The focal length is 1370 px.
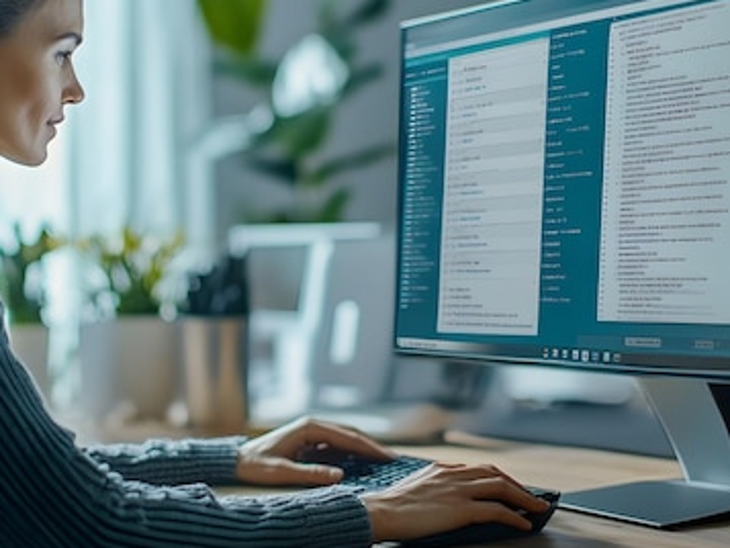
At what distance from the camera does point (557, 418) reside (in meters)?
1.88

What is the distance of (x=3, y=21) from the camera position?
122cm

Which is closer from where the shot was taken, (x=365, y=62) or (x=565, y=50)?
(x=565, y=50)

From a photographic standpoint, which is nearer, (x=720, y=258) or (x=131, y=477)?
(x=720, y=258)

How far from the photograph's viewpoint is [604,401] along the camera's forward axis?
2253mm

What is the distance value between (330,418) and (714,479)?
2.39 ft

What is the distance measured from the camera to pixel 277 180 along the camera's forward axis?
3670 mm

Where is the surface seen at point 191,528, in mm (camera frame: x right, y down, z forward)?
(-125, 182, 982)

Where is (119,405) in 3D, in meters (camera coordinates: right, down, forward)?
(-0.35, 0.19, 1.95)

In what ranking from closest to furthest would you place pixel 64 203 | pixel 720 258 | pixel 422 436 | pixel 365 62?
pixel 720 258
pixel 422 436
pixel 64 203
pixel 365 62

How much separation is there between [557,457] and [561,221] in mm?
430

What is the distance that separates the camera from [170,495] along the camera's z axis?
3.29 feet

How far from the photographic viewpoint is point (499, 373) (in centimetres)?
208

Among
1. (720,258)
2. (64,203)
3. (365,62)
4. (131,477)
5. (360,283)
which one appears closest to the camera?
(720,258)

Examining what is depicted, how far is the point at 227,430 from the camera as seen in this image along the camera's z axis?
1.90 m

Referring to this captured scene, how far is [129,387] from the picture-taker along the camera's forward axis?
195 cm

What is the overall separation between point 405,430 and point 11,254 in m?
0.68

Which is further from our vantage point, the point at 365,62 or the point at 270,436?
the point at 365,62

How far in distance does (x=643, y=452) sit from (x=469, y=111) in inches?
18.9

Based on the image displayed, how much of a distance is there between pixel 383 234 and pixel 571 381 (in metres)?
0.73

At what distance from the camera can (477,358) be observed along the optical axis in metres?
1.33

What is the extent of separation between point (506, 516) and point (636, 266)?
248 millimetres

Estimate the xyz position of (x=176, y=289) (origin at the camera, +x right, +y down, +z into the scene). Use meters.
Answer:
(-0.30, 0.02, 2.20)
